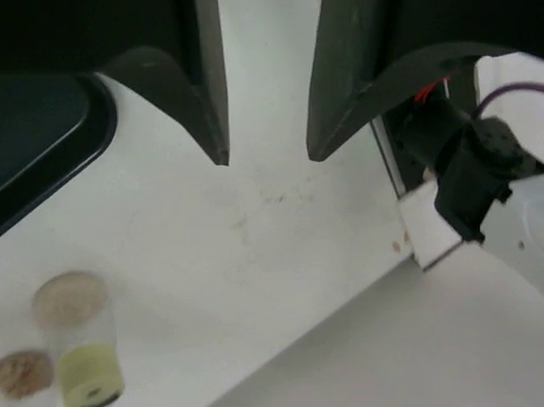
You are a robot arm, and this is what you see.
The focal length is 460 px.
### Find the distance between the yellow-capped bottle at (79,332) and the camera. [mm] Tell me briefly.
Looks like 365 millimetres.

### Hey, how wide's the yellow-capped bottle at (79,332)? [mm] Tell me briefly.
roughly 53 millimetres

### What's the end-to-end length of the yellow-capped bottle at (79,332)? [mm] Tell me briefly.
116 millimetres.

